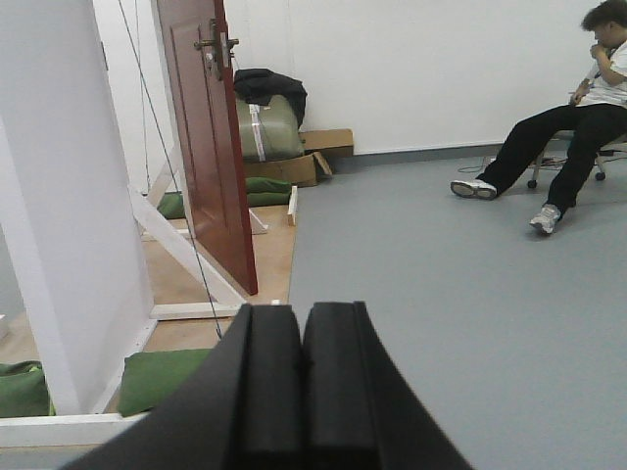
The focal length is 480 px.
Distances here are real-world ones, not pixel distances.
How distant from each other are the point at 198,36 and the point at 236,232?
85.8 cm

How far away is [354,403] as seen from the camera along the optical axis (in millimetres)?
81

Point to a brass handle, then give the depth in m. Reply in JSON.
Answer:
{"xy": [212, 43], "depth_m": 1.952}

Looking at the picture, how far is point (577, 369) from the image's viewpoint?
1.479m

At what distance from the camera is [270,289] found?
2136mm

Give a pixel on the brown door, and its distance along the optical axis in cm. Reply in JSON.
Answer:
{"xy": [211, 147], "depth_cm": 222.7}

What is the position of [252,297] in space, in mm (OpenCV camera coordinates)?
(-217, 357, 2074)

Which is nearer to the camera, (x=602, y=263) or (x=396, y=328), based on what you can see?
(x=396, y=328)

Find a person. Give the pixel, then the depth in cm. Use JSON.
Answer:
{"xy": [564, 117], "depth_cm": 288.4}

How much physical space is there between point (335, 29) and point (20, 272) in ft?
10.762

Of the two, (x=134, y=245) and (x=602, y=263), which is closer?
(x=134, y=245)

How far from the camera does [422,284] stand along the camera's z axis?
208.3cm

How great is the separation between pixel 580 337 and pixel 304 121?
2.942m

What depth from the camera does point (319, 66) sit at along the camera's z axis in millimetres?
3997

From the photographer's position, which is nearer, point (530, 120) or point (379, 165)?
point (530, 120)

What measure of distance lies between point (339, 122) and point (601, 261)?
244.7 centimetres

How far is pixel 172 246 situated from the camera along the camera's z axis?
186.6cm

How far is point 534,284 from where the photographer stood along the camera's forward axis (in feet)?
6.600

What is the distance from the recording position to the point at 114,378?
5.119ft

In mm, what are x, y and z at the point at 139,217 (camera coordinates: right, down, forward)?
(-620, 14, 1842)
